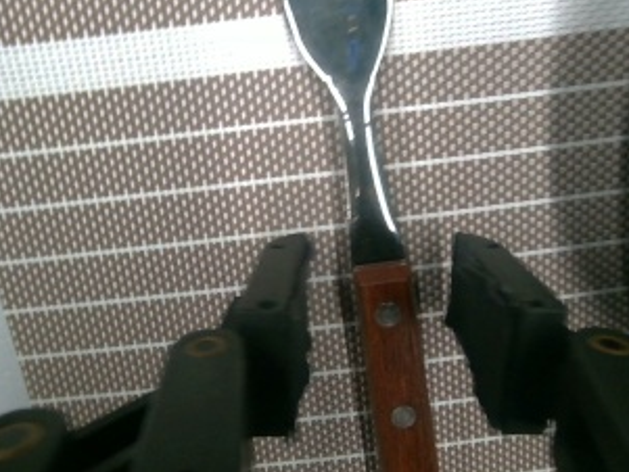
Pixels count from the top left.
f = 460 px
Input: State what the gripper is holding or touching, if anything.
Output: Nothing, it appears open.
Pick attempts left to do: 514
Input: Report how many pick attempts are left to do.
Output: 514 pick attempts
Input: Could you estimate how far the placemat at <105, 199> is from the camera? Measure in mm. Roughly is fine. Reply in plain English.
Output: In this image, the depth of the placemat at <105, 199> is roughly 112 mm.
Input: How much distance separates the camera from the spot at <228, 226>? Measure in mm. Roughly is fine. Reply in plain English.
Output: The camera's distance to the spot at <228, 226> comes out to 113 mm.
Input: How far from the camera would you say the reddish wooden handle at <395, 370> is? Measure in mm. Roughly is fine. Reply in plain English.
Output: The distance between the lens and the reddish wooden handle at <395, 370> is 93 mm.
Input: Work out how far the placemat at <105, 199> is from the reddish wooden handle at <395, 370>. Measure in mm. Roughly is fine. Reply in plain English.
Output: The vector from the placemat at <105, 199> to the reddish wooden handle at <395, 370> has a length of 79 mm.
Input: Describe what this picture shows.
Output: A metal utensil with a reddish-brown wooden handle lies on a brown and white striped woven surface, between the two dark fingers of a gripper.
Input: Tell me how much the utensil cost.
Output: Can't tell from the photo.
